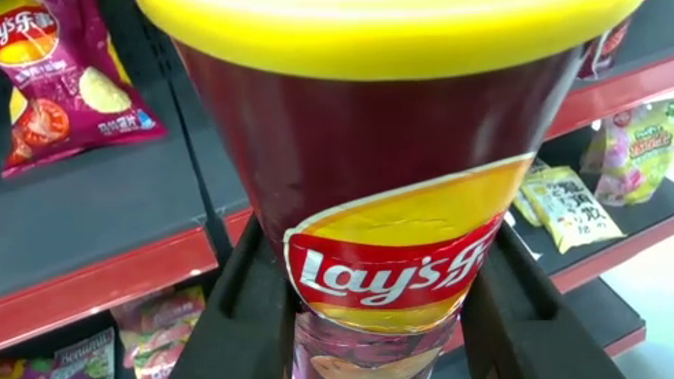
Input: Depth comparison between point (169,142) and point (171,231): which is farther?
Output: point (169,142)
Input: Is the distance from the camera to point (619,160) smaller than the distance from the camera to point (193,234)? Write 1 for yes and 0 for no.
Output: 0
Input: how far point (193,234) from point (171,231)
Measure in inches.
Output: 0.7 inches
Input: Determine whether point (21,63) or point (645,174) is closer to the camera.
Output: point (21,63)
Input: Checking: how far is point (534,241) from my camera right now (inches)?
Output: 32.1 inches
Input: For the log: distance between point (619,160) and point (534,241) (inches)?
Output: 8.3 inches
Input: Estimate the distance that separates point (21,63) and point (169,142). Measure in inches.
Output: 5.7 inches
